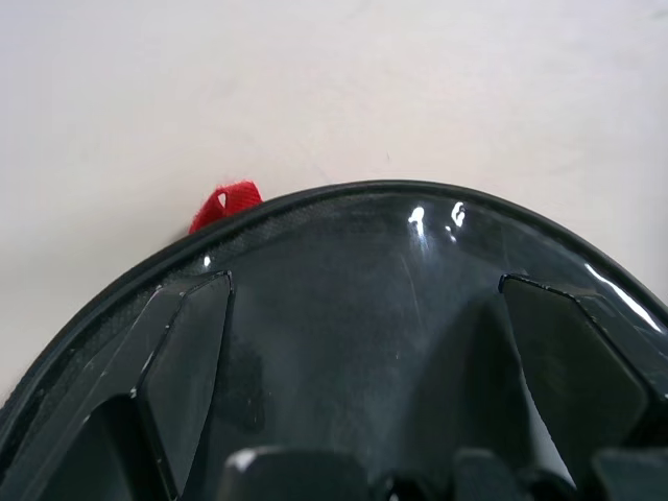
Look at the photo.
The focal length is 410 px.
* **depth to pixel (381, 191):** 12.1 cm.
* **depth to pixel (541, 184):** 14.8 cm.
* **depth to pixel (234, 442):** 8.8 cm.
